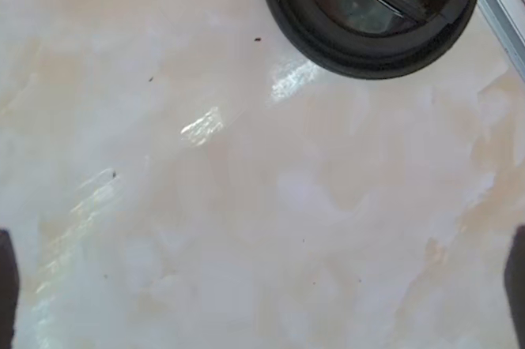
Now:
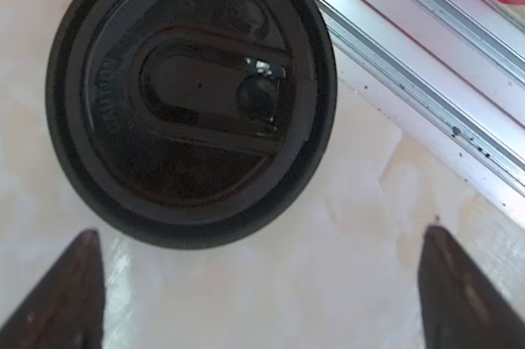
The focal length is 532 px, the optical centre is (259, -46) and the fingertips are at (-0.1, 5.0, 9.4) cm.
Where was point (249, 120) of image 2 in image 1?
out of view
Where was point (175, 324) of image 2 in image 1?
[294, 115]
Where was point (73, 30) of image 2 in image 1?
out of view
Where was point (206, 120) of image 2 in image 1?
out of view
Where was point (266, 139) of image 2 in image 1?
[417, 12]
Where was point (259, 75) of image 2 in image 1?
out of view
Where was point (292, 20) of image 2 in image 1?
out of view
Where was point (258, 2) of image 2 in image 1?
out of view
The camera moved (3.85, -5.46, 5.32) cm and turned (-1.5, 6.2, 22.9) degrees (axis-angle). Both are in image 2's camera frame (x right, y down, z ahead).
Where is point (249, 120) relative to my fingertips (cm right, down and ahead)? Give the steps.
Match in image 1: out of view, so can't triangulate
Depth by eye ≈ 15.4 cm
Right of the camera ≈ -0.3 cm
Down from the camera ≈ 4.5 cm
From the fingertips = (right, down, depth) - fingertips = (-0.3, 4.5, 15.4) - (-0.1, 5.0, 9.4) = (-0.2, -0.5, 6.0) cm
Would the fingertips close on that exact spot? no
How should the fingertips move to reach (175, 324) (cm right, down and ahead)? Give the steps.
Match in image 1: (294, 115)
Lens distortion: small
With the camera's turn undone = (294, 115) rotated by (1.5, -6.2, -22.9) degrees = (294, 85)
Shift in y = 85 - 324 = -239 px
Pixels from centre = 85 - (-46) = 131 px
Depth = (focal length × move down - pixels from centre × move ahead) / shift = (532 × (-5.46) - 131 × 5.32) / (-239) = (-2904.72 - 696.92) / (-239) = -3601.64 / (-239) = 15.1 cm
Right of the camera ≈ -2.4 cm
Down from the camera ≈ 9.9 cm
From the fingertips = (right, down, depth) - fingertips = (-2.4, 9.9, 15.1) - (-0.1, 5.0, 9.4) = (-2.3, 4.9, 5.7) cm
Would the fingertips close on that exact spot? no
